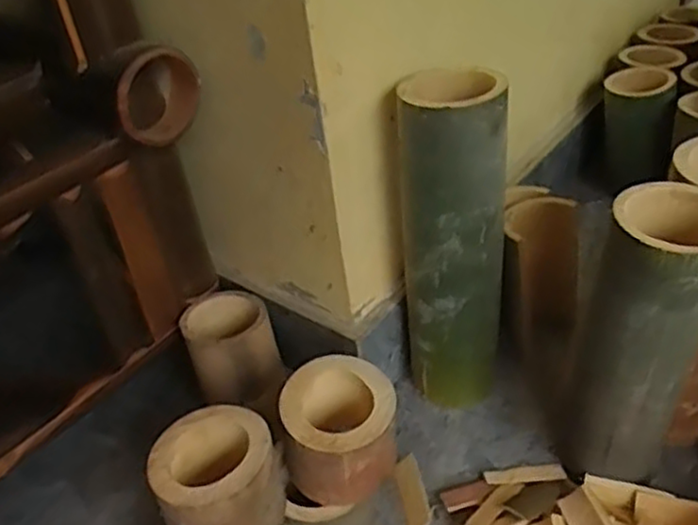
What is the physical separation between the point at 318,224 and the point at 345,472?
222 mm

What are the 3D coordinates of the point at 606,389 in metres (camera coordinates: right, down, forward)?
(0.201, 0.099, 0.548)

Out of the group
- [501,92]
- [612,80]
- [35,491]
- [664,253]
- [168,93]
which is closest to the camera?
[664,253]

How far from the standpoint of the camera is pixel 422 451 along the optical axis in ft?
2.240

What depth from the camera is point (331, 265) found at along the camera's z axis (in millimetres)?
658

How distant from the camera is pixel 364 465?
0.538 meters

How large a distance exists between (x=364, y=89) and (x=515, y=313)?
11.30 inches

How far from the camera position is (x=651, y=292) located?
1.568 ft

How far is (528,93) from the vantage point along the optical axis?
0.896 meters

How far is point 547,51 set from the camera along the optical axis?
36.03 inches

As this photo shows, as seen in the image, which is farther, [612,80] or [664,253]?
[612,80]

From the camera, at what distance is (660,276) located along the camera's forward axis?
0.468 m

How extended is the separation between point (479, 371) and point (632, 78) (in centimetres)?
48.6

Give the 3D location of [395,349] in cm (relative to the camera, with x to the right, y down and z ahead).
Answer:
(4.9, 9.1, 73.5)

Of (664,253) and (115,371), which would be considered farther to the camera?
(115,371)

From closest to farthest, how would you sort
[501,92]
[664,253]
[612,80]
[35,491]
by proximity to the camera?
[664,253], [501,92], [35,491], [612,80]

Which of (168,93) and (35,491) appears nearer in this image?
(168,93)

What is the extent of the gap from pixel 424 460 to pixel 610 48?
69.2 centimetres

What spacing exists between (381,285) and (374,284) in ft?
0.034

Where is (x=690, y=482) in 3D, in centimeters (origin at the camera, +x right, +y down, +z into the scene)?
(31.2, 20.1, 64.1)

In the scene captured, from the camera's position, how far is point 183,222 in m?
0.680

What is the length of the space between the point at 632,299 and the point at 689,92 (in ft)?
1.711

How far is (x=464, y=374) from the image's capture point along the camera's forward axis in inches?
27.95
